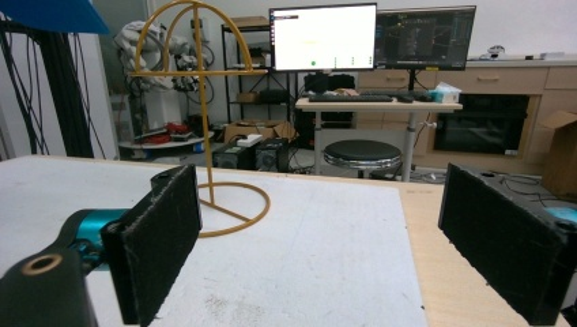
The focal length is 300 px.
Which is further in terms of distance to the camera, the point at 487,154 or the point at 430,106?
the point at 487,154

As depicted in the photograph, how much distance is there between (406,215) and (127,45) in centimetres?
278.0

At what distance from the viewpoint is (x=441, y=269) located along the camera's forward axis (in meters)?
0.29

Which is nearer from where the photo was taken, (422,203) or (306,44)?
(422,203)

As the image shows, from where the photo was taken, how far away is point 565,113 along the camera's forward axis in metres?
1.86

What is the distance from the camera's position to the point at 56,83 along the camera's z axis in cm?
127.9

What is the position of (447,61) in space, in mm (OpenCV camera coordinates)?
(865, -550, 1603)

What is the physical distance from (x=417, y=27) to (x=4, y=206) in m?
1.82

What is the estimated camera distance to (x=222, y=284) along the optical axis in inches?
10.28

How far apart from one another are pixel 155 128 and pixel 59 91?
5.674 feet

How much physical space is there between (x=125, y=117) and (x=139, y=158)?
40.2 centimetres

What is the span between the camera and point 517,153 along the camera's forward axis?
2.22 metres

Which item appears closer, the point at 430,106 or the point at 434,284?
the point at 434,284

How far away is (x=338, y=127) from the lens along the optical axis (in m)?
2.77

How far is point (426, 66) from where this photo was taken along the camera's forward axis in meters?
1.65

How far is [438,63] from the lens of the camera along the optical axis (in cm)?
162.0

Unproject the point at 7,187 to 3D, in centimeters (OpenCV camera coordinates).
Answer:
(-46.4, 4.1, 48.6)

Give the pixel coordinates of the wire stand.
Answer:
(206, 136)
